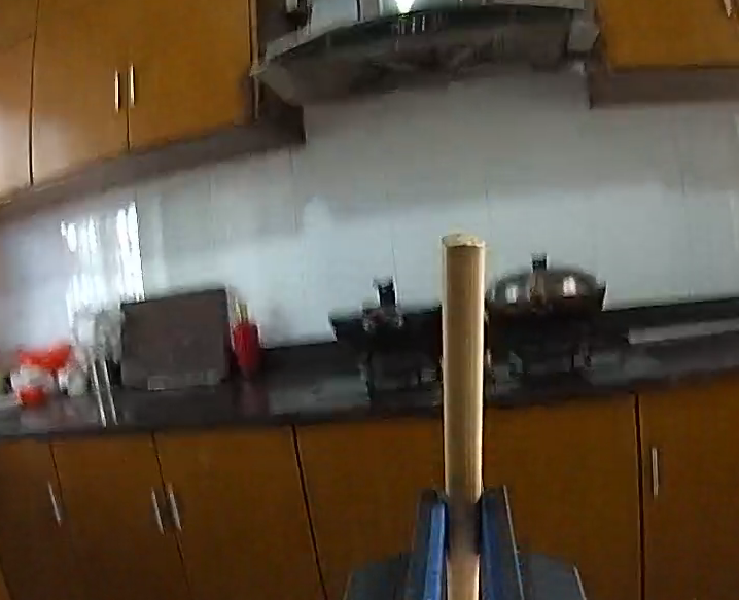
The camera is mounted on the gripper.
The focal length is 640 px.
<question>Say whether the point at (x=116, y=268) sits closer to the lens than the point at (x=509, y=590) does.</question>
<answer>No</answer>
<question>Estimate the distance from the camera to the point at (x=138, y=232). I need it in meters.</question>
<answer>Around 2.13 m</answer>
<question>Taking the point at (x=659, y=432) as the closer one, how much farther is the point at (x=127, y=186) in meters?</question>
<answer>Around 0.91 m</answer>
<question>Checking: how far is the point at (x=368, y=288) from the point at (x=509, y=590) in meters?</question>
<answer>Around 1.84 m</answer>
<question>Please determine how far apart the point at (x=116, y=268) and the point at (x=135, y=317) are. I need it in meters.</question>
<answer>Around 0.23 m</answer>
